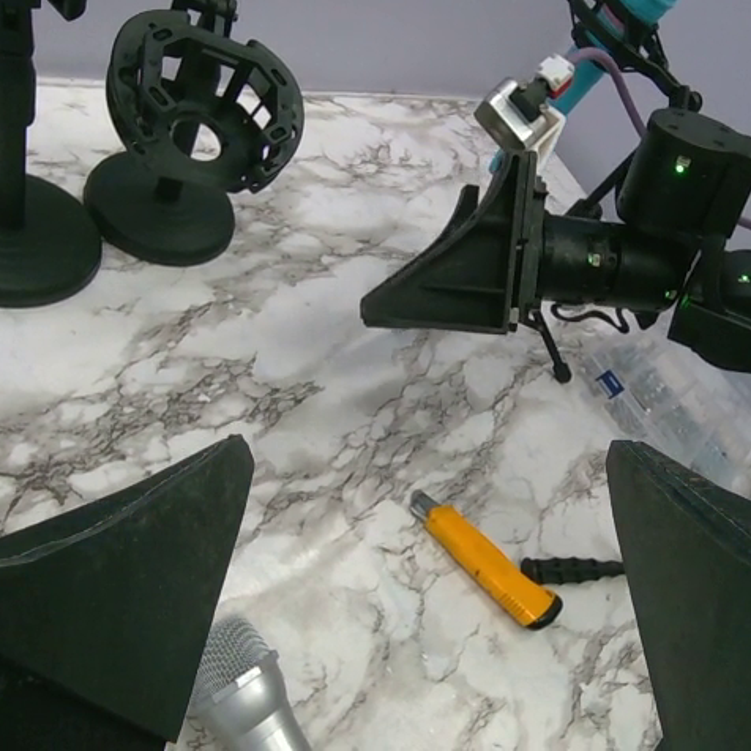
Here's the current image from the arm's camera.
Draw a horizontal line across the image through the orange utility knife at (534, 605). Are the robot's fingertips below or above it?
above
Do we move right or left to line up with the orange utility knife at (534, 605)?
right
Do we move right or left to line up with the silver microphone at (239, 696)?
left
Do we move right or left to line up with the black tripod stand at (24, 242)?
left
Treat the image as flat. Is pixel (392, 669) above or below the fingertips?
below
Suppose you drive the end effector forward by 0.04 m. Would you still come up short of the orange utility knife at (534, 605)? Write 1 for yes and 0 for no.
1
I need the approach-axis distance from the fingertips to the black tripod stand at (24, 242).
0.248 m
